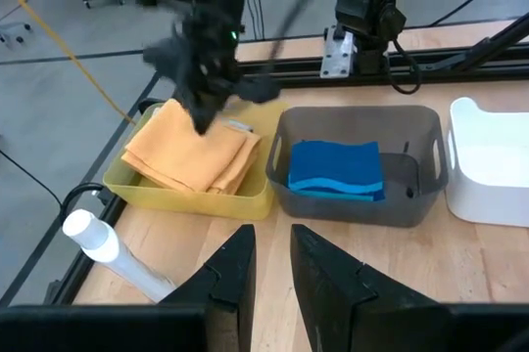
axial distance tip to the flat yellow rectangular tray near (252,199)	26.3 centimetres
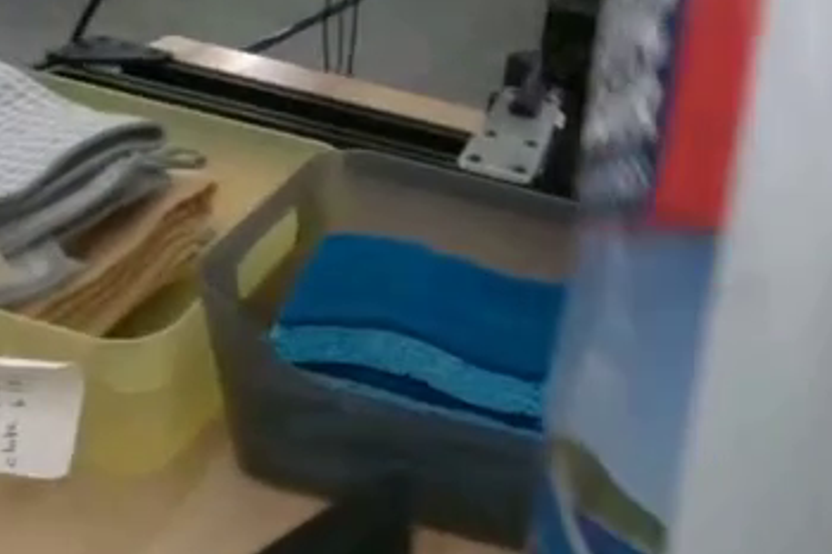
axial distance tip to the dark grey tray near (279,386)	13.9 centimetres
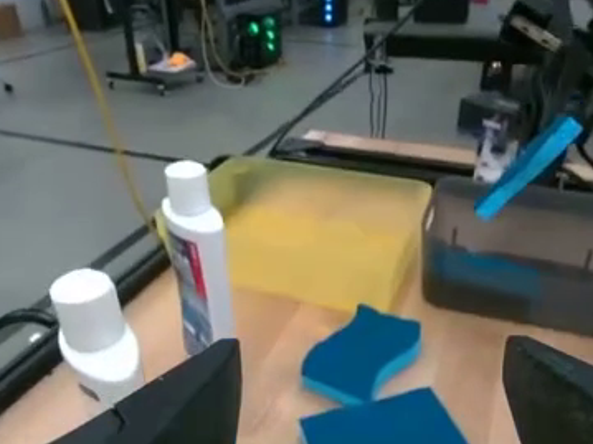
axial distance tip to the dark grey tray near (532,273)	33.9 centimetres
